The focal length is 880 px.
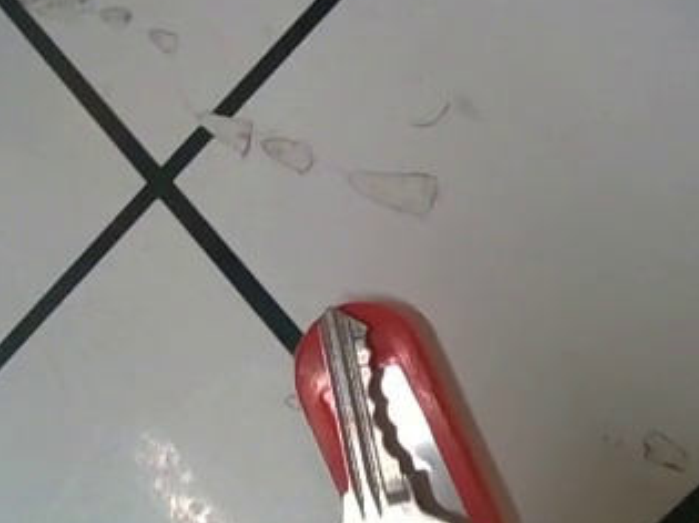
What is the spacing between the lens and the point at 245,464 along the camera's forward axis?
0.475ft

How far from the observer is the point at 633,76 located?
13.3 centimetres

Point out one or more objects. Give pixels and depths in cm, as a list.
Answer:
- slim silvery key (378,459): 13.2 cm

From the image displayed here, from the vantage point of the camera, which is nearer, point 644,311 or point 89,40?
point 644,311

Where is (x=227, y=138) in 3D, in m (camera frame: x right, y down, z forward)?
(-0.022, -0.022, 0.157)

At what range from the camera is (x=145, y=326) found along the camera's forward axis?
15.6 centimetres

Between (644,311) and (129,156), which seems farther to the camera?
(129,156)

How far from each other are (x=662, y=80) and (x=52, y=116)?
0.113 m

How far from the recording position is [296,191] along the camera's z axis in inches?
5.91

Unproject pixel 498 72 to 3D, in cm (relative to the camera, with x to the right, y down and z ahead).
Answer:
(2.4, -3.1, 14.1)

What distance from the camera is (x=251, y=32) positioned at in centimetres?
15.9

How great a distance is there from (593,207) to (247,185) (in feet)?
0.194

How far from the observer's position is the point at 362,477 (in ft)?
0.435

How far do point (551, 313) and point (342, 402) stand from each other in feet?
0.113

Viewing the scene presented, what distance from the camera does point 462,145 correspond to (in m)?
0.141

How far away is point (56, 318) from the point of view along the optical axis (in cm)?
16.3

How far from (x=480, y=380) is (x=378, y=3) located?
67 mm
